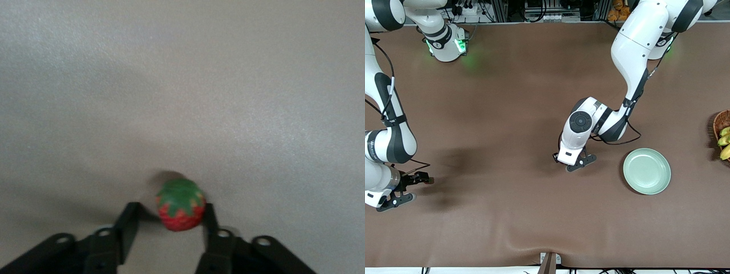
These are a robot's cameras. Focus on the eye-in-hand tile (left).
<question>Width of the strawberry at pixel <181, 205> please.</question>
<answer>0.031 meters</answer>
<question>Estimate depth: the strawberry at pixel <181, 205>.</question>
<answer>0.129 meters</answer>
